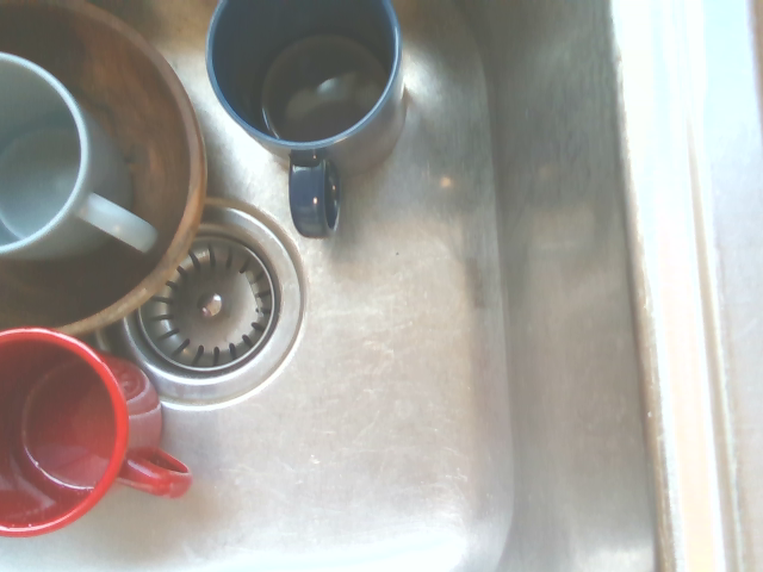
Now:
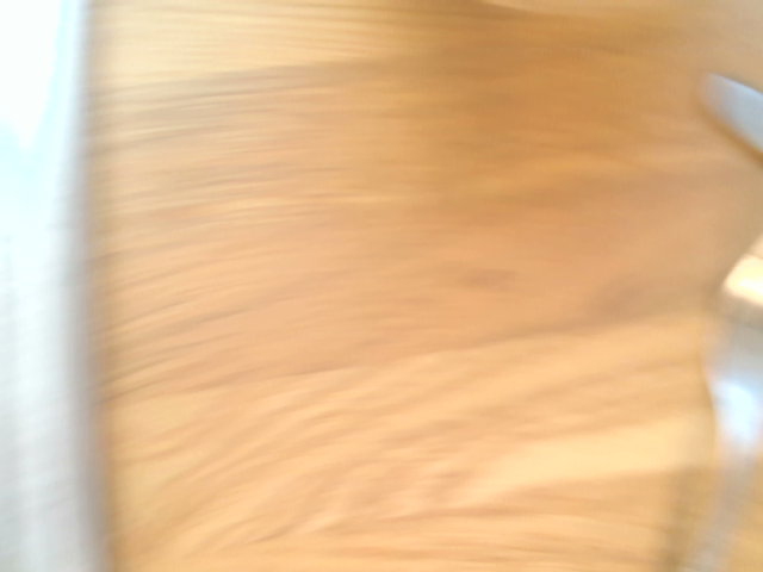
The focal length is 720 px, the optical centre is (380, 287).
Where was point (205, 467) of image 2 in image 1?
out of view
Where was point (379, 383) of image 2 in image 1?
out of view
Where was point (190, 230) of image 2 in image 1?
out of view
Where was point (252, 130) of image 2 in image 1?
out of view
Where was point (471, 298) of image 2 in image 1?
out of view
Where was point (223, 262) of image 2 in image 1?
out of view
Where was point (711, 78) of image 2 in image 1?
out of view
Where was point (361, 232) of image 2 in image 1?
out of view
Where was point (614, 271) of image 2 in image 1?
out of view
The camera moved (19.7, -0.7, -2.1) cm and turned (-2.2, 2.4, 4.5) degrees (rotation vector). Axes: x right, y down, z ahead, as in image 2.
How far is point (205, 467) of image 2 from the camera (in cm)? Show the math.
Same point in image 1: out of view, so can't triangulate
Estimated depth ≈ 24.5 cm
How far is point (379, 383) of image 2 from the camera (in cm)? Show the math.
Same point in image 1: out of view, so can't triangulate
Estimated depth ≈ 24.7 cm
